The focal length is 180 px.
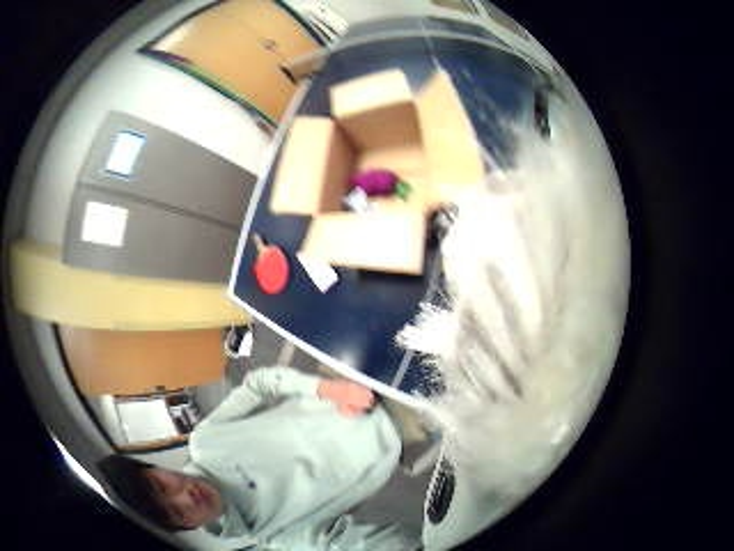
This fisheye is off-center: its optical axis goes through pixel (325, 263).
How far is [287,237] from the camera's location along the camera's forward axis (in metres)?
0.608

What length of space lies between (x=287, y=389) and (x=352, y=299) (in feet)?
1.086

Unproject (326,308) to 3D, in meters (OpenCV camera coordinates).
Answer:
(0.003, 0.128, 0.494)

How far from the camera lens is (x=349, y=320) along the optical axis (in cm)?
45.5

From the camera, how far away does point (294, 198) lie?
364 millimetres

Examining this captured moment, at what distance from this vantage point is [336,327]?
0.471 meters

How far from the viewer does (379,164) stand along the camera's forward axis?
0.465 m

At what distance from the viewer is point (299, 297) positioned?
547 mm

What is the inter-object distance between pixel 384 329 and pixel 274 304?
0.374m

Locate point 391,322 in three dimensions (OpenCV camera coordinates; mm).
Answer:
(157, 142, 401)

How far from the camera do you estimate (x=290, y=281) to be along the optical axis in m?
0.575

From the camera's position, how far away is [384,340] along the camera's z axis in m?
0.402

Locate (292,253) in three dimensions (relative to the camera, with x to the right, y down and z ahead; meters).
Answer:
(-0.110, -0.033, 0.585)

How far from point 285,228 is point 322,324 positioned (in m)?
0.353

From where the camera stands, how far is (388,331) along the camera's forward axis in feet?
1.313

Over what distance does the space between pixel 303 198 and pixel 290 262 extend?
0.890 ft

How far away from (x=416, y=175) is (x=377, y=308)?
0.360 metres
